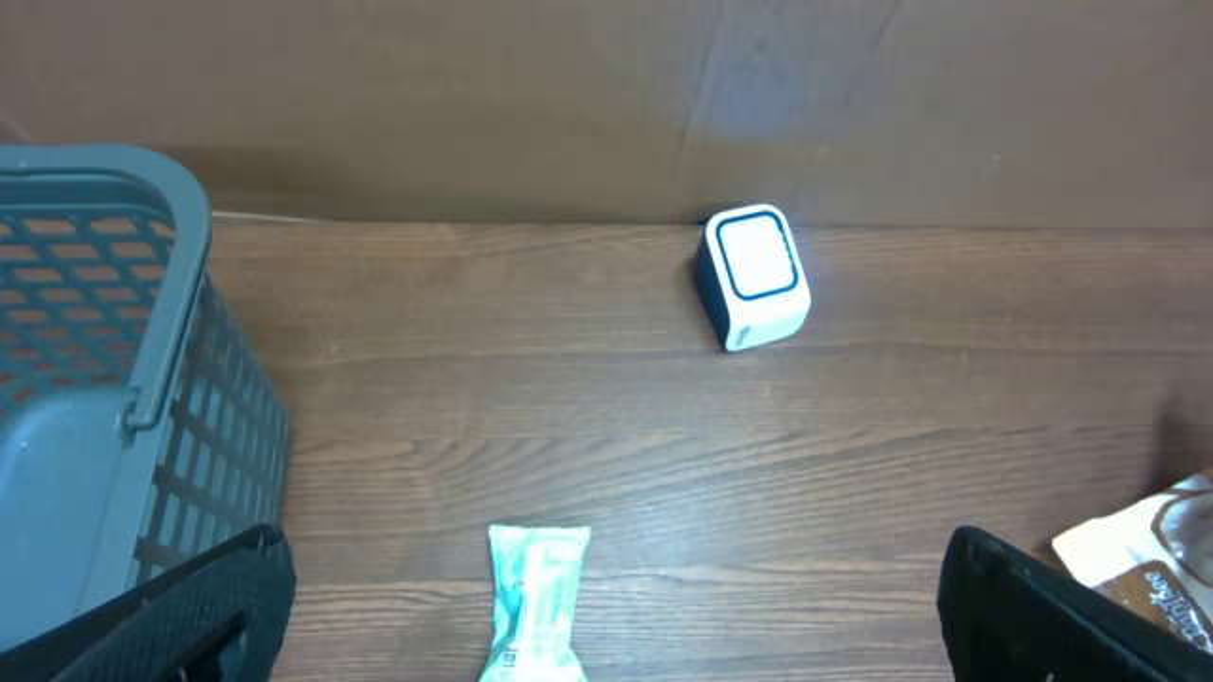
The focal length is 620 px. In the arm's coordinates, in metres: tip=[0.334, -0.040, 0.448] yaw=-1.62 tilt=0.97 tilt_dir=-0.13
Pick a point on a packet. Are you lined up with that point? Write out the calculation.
Packet: at (537, 552)
Spot straight below the gripper: (543, 657)
Gap right in the image ≈ -0.010 m
Gap up in the image ≈ 0.080 m
Image right, in the arm's axes = (cos(yaw), sin(yaw)) = (cos(-1.62), sin(-1.62)) = (-0.049, -0.999)
Image up, in the arm's axes = (-sin(yaw), cos(yaw)) = (0.999, -0.049)
Move = gap right × image right + gap up × image up = -0.010 × (-0.049, -0.999) + 0.080 × (0.999, -0.049) = (0.080, 0.006) m
Target = tip + move = (0.334, -0.040) + (0.080, 0.006) = (0.414, -0.034) m
Distance to move = √(0.080² + 0.006²) = 0.080 m
Lined up (within 0.02 m)? 0.080 ≥ 0.02, so no
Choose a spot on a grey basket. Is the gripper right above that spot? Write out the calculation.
Grey basket: at (141, 406)
Spot straight below the gripper: (543, 657)
Gap right in the image ≈ -0.203 m
Gap up in the image ≈ 0.098 m
Image right, in the arm's axes = (cos(yaw), sin(yaw)) = (cos(-1.62), sin(-1.62)) = (-0.049, -0.999)
Image up, in the arm's axes = (-sin(yaw), cos(yaw)) = (0.999, -0.049)
Move = gap right × image right + gap up × image up = -0.203 × (-0.049, -0.999) + 0.098 × (0.999, -0.049) = (0.108, 0.198) m
Target = tip + move = (0.334, -0.040) + (0.108, 0.198) = (0.442, 0.158) m
Distance to move = √(0.108² + 0.198²) = 0.226 m
Lined up (within 0.02 m)? 0.226 ≥ 0.02, so no
